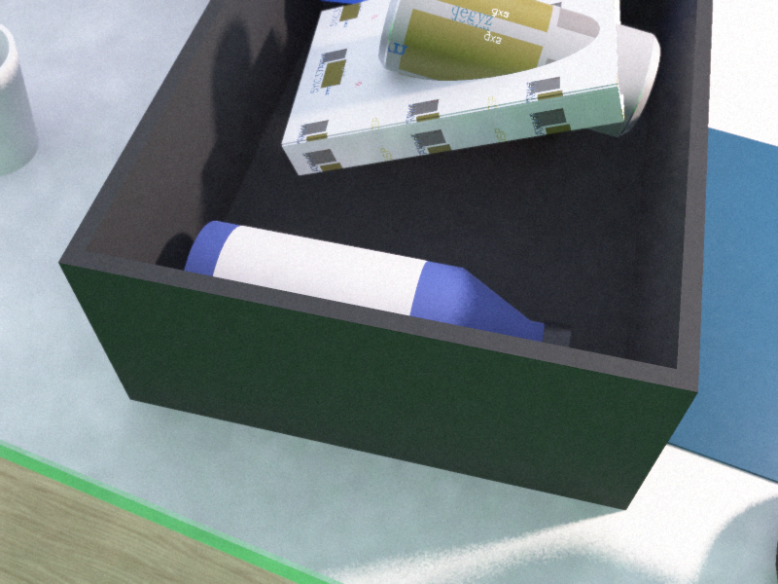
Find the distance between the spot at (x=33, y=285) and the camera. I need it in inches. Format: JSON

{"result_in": 19.6}

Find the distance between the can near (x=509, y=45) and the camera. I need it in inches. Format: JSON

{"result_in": 16.3}

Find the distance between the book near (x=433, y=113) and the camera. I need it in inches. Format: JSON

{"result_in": 16.6}

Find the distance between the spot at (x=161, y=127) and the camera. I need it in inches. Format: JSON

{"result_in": 16.1}

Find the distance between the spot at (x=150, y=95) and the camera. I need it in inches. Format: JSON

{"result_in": 23.2}

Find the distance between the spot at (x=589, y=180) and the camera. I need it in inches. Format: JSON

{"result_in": 21.2}

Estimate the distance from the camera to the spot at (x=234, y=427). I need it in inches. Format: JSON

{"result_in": 17.5}

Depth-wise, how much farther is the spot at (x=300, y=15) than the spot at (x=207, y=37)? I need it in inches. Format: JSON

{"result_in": 5.9}

